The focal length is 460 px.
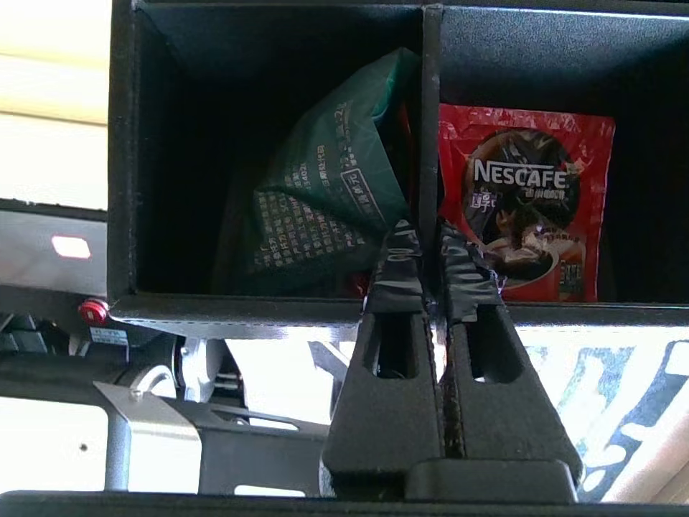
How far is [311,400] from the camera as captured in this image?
56.3 cm

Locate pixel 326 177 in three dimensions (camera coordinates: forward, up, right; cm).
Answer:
(16.9, 3.0, -0.6)

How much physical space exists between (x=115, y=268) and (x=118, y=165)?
0.035m

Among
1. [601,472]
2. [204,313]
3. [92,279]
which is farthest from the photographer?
[601,472]

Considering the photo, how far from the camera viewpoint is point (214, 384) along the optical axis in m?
0.628

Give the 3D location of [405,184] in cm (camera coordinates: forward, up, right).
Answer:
(16.8, 2.7, 2.2)

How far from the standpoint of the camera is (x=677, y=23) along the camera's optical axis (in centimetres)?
15.4

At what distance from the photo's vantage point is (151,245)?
0.172 metres

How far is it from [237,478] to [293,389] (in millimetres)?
222

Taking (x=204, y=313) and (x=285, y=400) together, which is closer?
(x=204, y=313)

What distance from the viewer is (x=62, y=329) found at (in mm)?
537

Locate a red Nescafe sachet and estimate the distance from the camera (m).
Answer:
(527, 194), 0.183 m

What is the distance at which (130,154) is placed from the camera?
165 mm

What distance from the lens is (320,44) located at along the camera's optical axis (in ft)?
0.587

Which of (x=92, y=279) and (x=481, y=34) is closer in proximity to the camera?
(x=481, y=34)

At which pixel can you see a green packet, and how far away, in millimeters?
[322,194], 171 millimeters

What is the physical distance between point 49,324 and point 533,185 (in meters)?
0.557

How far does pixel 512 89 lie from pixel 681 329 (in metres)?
0.117

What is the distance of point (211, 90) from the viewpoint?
8.26 inches
